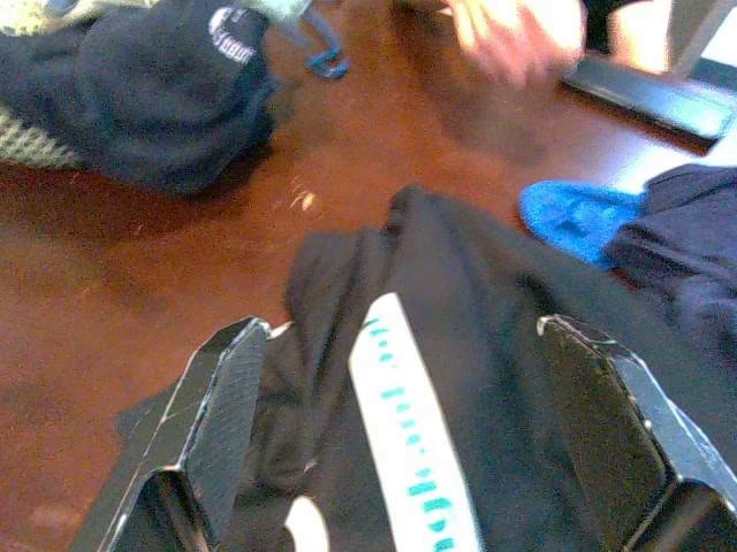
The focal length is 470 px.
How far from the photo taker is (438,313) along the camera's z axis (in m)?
0.228

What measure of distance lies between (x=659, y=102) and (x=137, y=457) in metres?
0.569

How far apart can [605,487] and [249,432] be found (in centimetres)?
6.7

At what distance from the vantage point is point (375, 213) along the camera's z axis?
0.348 m

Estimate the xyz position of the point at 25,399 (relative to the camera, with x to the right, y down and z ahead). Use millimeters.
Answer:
(-175, 64, 235)

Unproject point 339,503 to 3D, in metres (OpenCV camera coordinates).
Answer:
(-0.013, 0.094, 0.189)

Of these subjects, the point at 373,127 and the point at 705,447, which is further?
the point at 373,127

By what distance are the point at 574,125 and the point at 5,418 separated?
49.0cm

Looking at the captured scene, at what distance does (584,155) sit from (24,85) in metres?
0.420

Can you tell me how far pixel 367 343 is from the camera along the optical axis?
22.1cm

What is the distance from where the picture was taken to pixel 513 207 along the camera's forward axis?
36.7cm

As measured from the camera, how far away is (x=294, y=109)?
0.422m

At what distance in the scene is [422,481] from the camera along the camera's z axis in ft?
0.606

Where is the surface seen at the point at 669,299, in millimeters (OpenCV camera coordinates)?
(188, 17, 292)

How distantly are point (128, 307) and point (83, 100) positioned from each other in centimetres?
12.1

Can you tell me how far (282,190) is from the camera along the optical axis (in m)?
0.355

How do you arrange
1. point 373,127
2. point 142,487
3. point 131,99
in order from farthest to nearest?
point 373,127 → point 131,99 → point 142,487

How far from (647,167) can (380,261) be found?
306 millimetres

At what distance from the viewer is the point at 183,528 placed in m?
0.069

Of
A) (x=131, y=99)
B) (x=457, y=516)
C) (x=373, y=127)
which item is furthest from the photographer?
(x=373, y=127)

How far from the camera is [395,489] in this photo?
0.185 m

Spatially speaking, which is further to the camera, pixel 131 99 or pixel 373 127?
pixel 373 127
